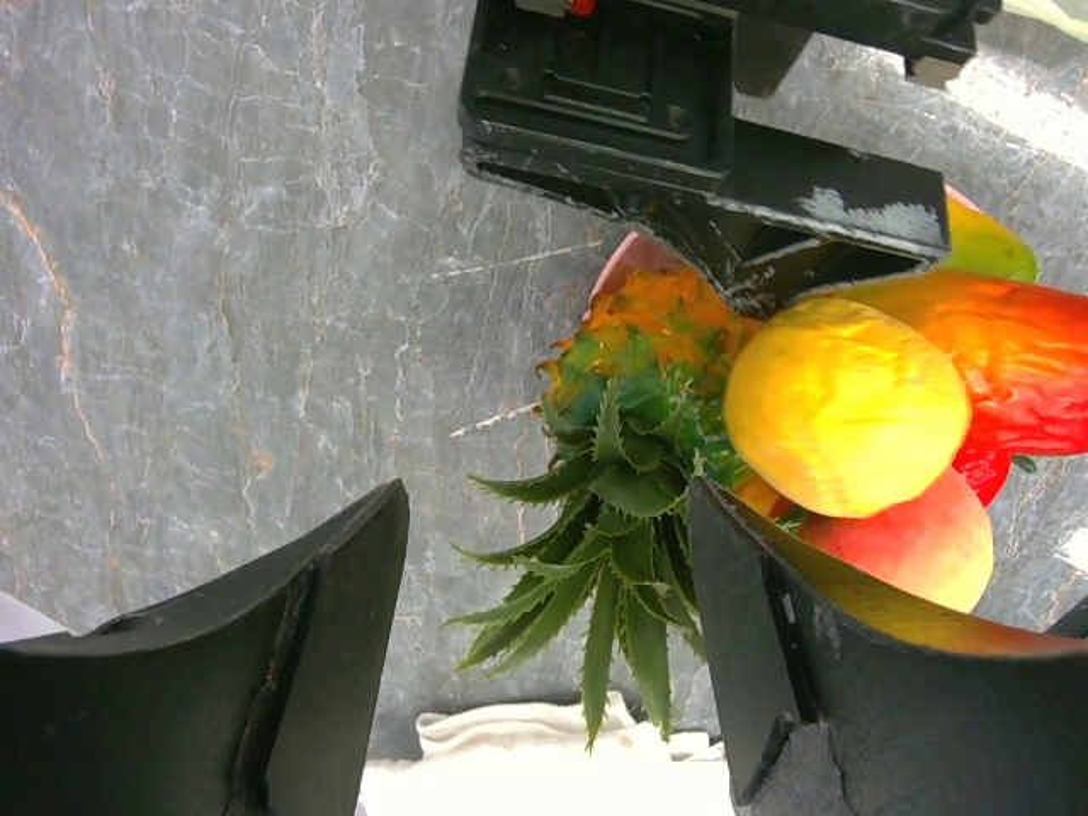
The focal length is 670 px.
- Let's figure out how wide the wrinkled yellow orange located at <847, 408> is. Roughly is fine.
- ~6 cm
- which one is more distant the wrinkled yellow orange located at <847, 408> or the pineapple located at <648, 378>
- The pineapple
